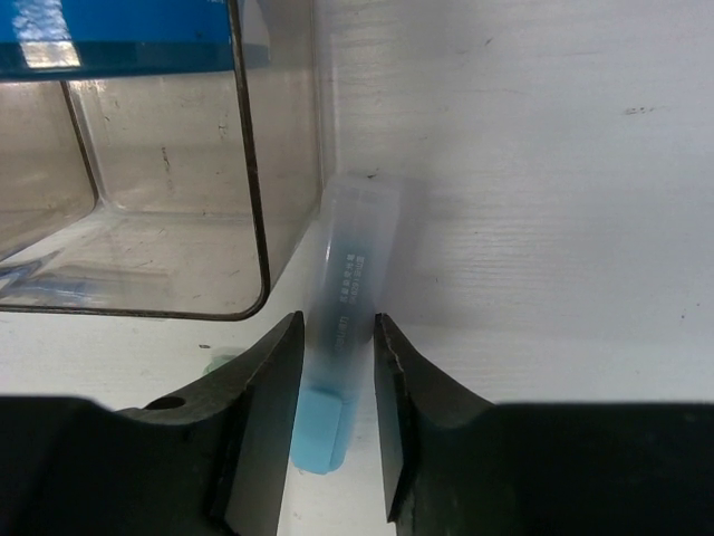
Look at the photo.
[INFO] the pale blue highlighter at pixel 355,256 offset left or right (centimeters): right 0.6
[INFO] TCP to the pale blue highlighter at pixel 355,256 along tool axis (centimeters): 1.1
